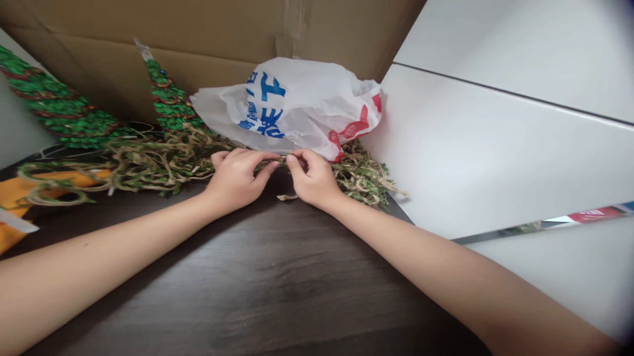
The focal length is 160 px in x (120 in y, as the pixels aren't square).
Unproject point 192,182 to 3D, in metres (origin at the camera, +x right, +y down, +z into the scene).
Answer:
(-0.206, 0.009, 0.273)

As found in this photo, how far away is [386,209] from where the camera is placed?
288 mm

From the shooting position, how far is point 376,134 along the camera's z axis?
1.104 feet

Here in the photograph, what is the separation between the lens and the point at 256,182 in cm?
22.6

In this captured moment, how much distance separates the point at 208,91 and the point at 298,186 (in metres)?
0.217

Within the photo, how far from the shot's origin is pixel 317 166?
0.760 feet

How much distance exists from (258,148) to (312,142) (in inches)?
4.01

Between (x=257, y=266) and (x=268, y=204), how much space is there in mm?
110

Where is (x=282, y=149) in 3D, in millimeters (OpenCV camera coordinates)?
(-56, -78, 308)

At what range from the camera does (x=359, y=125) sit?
264 mm

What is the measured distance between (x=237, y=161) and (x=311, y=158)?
102mm

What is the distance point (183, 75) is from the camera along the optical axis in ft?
1.314

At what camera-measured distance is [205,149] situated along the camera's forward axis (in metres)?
0.298

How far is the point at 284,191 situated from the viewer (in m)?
0.274

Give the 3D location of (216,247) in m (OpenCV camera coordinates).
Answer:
(-0.122, 0.116, 0.202)

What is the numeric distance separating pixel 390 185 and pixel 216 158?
0.926 ft

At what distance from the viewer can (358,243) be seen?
0.767ft
